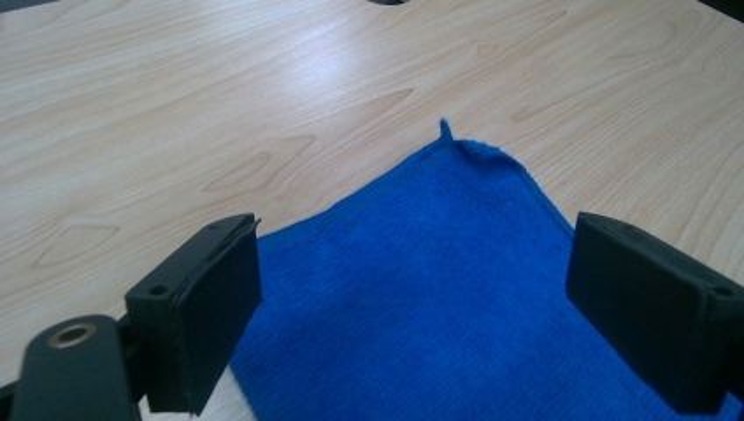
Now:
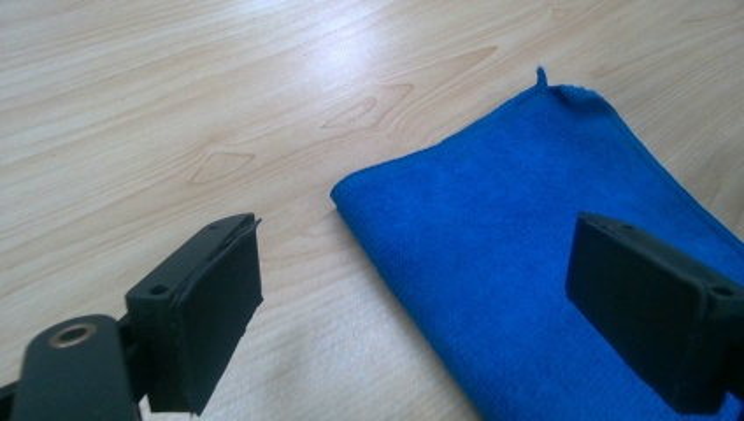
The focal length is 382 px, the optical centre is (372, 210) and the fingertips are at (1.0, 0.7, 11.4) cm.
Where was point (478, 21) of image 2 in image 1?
[396, 61]
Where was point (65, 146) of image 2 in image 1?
out of view
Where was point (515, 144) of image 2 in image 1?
[415, 206]
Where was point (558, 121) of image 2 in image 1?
[463, 179]
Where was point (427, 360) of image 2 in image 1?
out of view
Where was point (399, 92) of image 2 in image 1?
[298, 144]
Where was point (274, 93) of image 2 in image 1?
[155, 151]
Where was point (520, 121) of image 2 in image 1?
[423, 179]
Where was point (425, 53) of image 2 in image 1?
[335, 98]
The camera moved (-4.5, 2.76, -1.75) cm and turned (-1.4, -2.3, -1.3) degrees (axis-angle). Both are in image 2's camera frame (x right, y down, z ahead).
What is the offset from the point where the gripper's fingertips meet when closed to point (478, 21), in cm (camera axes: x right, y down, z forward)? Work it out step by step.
Same point in image 1: (396, 61)
Lens distortion: small
Corrected for the turn = (396, 61) rotated by (1.4, 2.3, 1.3) degrees = (415, 50)
Parallax in x = 415 - 478 = -63 px
Pixels from centre = 415 - 372 = 43 px
Depth = (focal length · move right - pixels from centre · move ahead) / parallax = (382 · (-4.5) - 43 · (-1.75)) / (-63) = (-1719 - (-75.25)) / (-63) = -1643.75 / (-63) = 26.1 cm
Right of the camera = (x - centre x) · depth / focal length = (478 - 372) · 26.1 / 382 = 7.2 cm
Down from the camera = (y - centre y) · depth / focal length = (21 - 210) · 26.1 / 382 = -12.9 cm
Offset = (right, down, depth) - fingertips = (7.2, -12.9, 26.1) - (1.0, 0.7, 11.4) = (6.2, -13.6, 14.7) cm
Between the fingers? no
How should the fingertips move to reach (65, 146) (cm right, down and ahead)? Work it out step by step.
Same point in image 1: out of view, so can't triangulate
Depth ≈ 17.7 cm
Right of the camera ≈ -14.4 cm
Down from the camera ≈ -3.0 cm
Offset = (right, down, depth) - fingertips = (-14.4, -3.0, 17.7) - (1.0, 0.7, 11.4) = (-15.4, -3.7, 6.3) cm
Between the fingers? no
